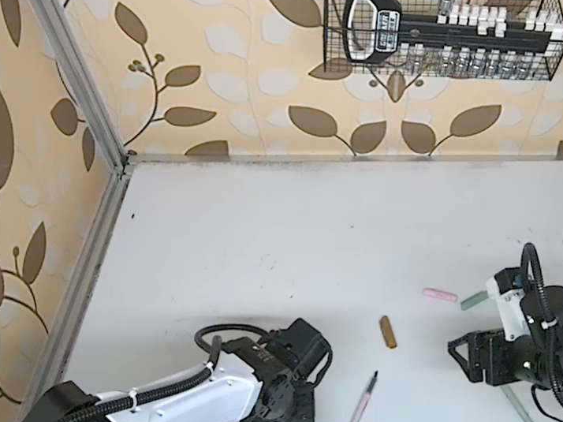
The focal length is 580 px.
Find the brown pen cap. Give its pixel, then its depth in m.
(389, 337), 0.961 m
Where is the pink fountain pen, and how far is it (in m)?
(359, 412), 0.883 m
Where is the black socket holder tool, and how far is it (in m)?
(454, 40), 0.855 m
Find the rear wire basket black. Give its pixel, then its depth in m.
(396, 9), 0.828 m
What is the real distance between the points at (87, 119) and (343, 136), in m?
0.515
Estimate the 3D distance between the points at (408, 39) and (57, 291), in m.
0.776
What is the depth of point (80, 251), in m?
1.140
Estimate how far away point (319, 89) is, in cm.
112.2
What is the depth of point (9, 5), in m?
0.911
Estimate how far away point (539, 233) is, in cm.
110.1
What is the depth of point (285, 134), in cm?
121.2
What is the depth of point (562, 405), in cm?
62.9
